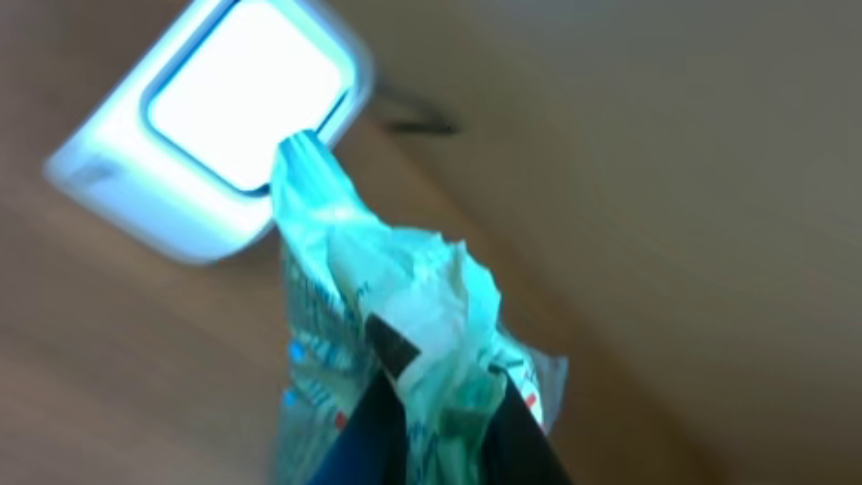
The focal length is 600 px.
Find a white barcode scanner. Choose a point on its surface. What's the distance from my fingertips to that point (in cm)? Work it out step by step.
Where the fingertips would meet: pixel (445, 396), depth ≈ 9.5 cm
White barcode scanner: pixel (255, 72), depth ≈ 27.6 cm
Ahead = object depth - fingertip depth = 27.6 - 9.5 = 18.1 cm
Right of the fingertips ≈ -8.9 cm
Down from the fingertips ≈ -8.4 cm
Total distance = √(ahead² + right² + down²) = √(18.1² + (-8.9)² + (-8.4)²) = 21.8 cm
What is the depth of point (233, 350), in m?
0.328
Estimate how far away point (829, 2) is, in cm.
24.5
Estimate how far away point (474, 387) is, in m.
0.082
